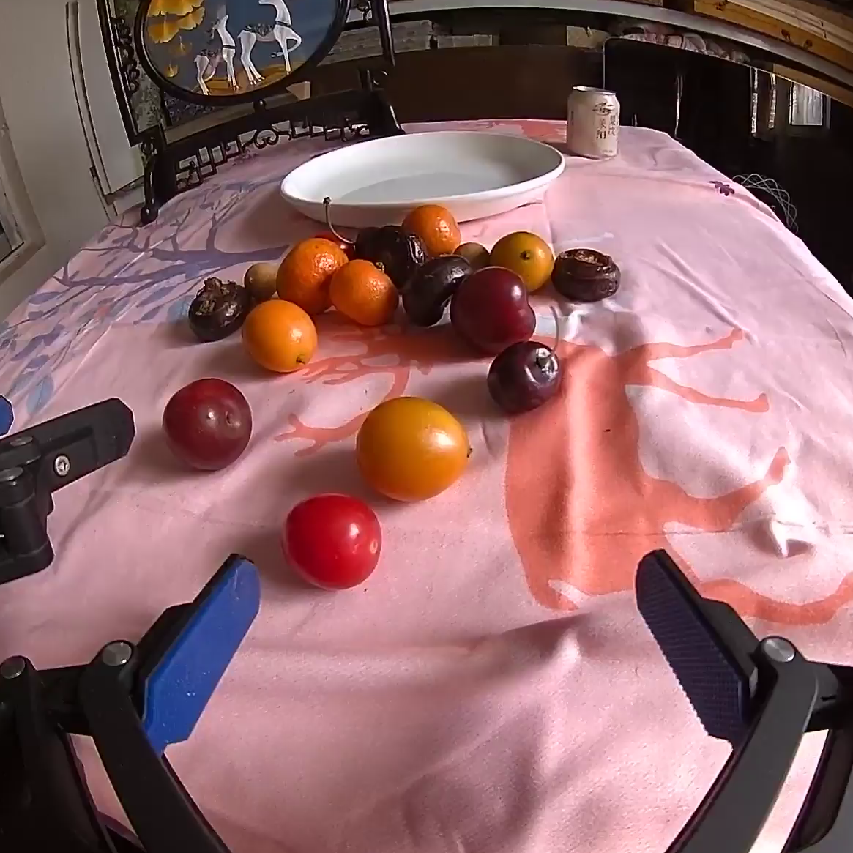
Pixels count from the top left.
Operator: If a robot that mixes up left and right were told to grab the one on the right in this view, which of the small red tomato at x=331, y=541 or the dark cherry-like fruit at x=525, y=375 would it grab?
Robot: the small red tomato
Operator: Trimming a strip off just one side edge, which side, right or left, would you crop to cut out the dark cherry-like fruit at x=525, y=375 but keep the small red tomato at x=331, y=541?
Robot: right
